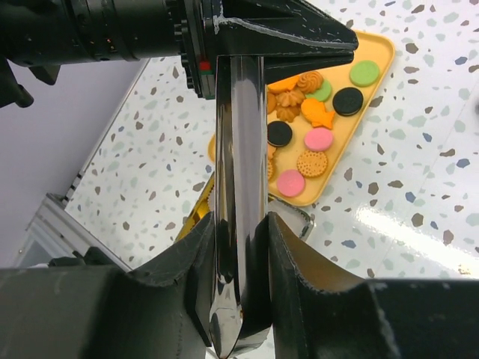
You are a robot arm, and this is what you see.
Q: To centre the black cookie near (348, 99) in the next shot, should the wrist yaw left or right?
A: Right
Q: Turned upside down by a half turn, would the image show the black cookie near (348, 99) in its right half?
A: No
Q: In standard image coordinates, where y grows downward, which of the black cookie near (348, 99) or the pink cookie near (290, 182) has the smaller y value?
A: The black cookie
